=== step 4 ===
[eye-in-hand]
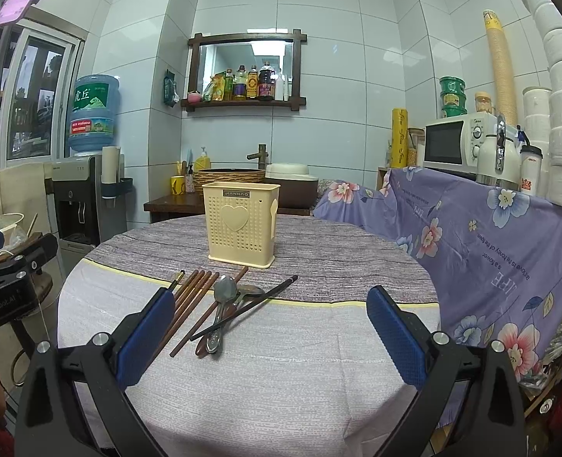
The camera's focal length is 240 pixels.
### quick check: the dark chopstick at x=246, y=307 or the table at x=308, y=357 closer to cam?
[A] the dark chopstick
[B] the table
[B] the table

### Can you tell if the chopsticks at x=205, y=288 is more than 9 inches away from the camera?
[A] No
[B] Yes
[B] Yes

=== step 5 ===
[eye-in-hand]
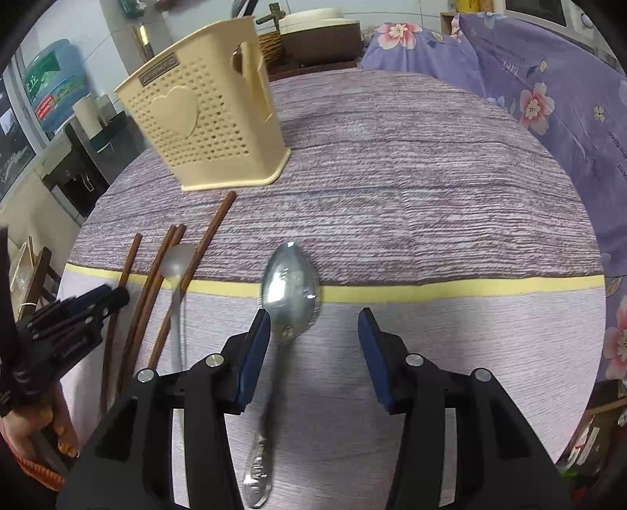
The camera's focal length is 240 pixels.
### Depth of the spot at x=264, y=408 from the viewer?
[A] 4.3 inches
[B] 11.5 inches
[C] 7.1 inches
[A] 4.3 inches

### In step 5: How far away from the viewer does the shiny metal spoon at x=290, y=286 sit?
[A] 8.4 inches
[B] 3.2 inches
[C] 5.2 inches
[C] 5.2 inches

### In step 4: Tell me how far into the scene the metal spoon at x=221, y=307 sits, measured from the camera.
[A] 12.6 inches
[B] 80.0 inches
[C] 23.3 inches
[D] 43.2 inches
[A] 12.6 inches

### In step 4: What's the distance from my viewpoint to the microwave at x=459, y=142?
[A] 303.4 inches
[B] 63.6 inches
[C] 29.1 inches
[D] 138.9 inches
[C] 29.1 inches

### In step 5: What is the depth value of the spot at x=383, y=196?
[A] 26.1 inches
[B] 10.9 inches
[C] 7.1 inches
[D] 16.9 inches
[C] 7.1 inches

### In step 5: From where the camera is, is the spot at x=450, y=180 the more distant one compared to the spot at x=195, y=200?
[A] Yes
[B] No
[B] No

